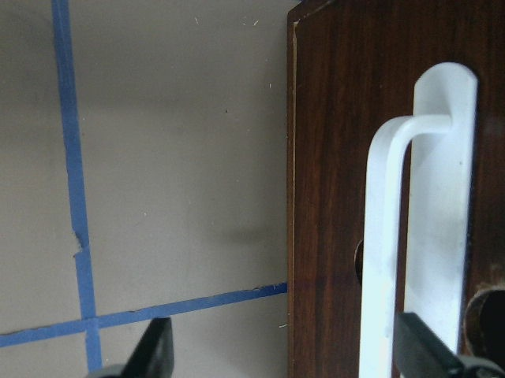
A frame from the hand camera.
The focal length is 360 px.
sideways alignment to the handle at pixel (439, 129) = right 62 mm
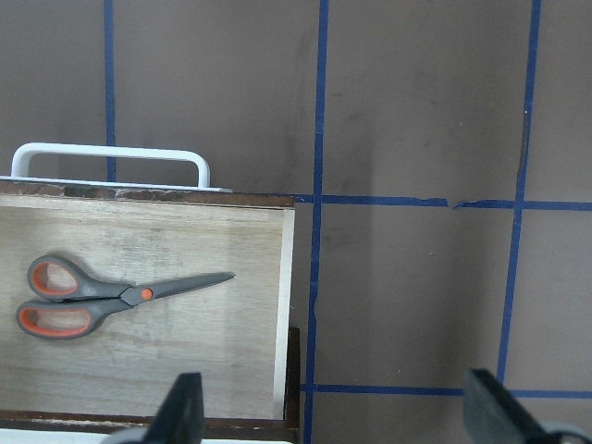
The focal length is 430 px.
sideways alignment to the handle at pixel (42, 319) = left 249 mm
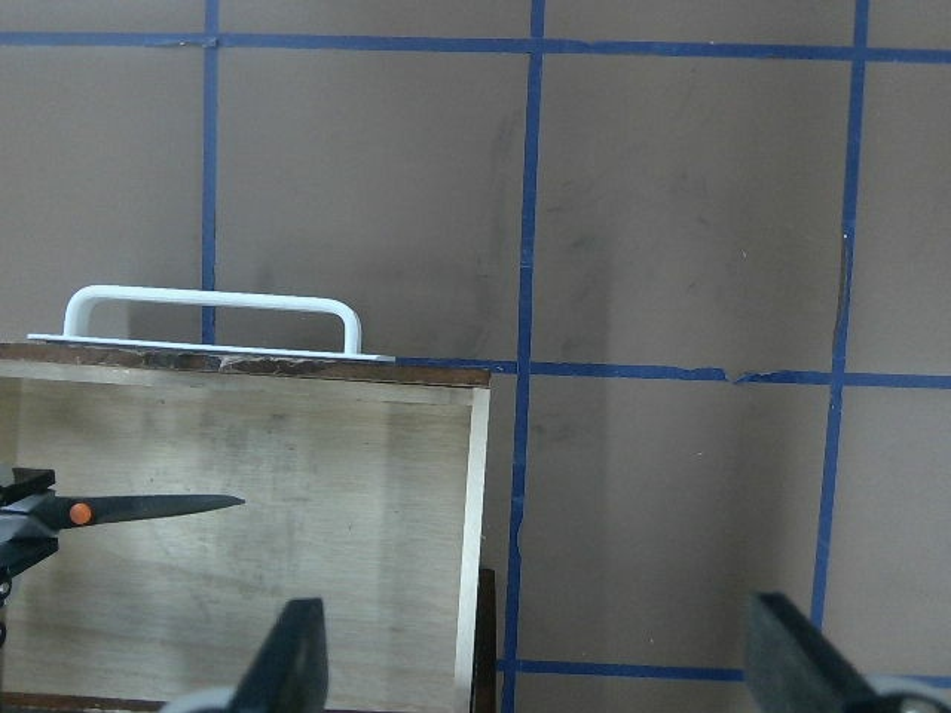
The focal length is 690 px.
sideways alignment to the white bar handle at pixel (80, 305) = left 262 mm
